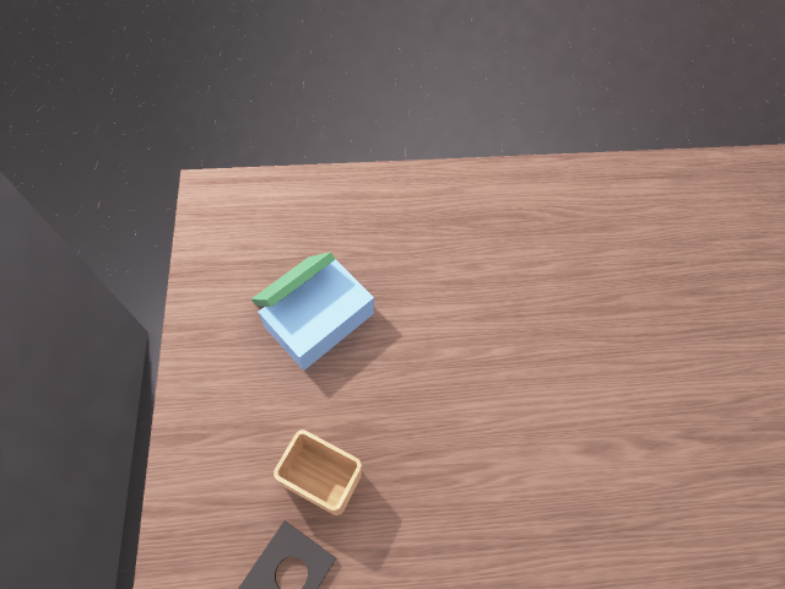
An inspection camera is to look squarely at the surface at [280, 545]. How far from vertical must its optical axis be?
~0 deg

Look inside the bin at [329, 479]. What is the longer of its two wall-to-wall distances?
~8 cm

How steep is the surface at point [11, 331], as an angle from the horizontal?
~90 deg

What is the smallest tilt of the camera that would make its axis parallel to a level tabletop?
~63 deg

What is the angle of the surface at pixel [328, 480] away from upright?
~90 deg

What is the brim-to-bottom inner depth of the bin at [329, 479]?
~6 cm

